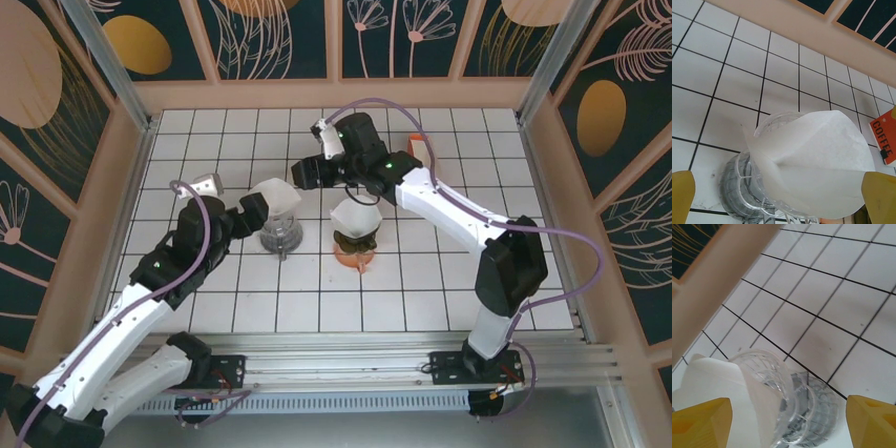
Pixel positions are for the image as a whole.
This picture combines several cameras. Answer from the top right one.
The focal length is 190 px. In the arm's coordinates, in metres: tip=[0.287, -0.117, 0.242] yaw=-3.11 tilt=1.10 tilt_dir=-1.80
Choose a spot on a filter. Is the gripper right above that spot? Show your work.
Filter: pixel (823, 163)
Spot straight below the gripper: (705, 214)
Offset right in the image ≈ 0.060 m
Offset up in the image ≈ 0.027 m
Image right, in the arm's axes = (cos(yaw), sin(yaw)) = (cos(-3.11), sin(-3.11)) = (-1.000, -0.032)
Image up, in the arm's axes = (-sin(yaw), cos(yaw)) = (0.032, -1.000)
Move = offset right × image right + offset up × image up = 0.060 × (-1.000, -0.032) + 0.027 × (0.032, -1.000) = (-0.059, -0.029) m
New position = tip + move = (0.287, -0.117) + (-0.059, -0.029) = (0.228, -0.146) m
Length of the move = √((-0.059)² + (-0.029)²) = 0.066 m
Lined up (within 0.02 m)? 0.066 ≥ 0.02, so no
